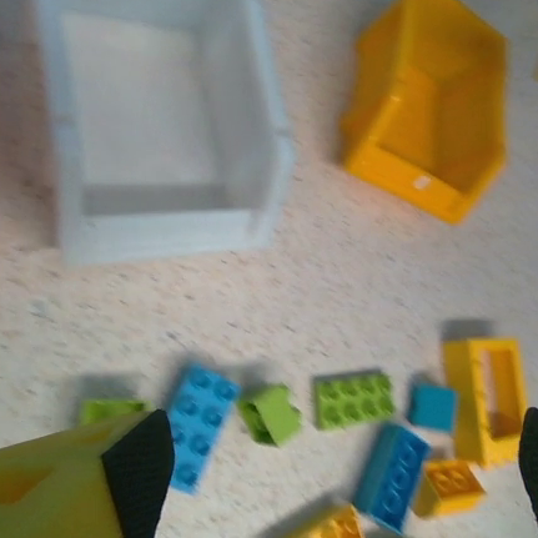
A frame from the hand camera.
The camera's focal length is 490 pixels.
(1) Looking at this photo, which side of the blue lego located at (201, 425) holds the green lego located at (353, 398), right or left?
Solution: right
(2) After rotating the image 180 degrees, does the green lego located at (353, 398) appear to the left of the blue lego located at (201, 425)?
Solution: yes
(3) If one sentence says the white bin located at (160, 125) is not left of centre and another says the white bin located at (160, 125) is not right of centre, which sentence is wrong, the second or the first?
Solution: the first
